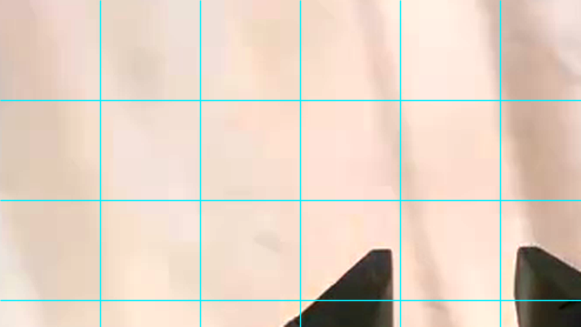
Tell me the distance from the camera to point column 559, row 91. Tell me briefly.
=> Roughly 8.4 inches.
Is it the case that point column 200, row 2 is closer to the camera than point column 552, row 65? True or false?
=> False
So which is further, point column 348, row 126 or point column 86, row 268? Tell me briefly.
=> Probably point column 86, row 268.
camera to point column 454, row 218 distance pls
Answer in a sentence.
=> The depth is 9.2 inches.
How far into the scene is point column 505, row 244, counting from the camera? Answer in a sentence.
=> I'd say 9.0 inches.
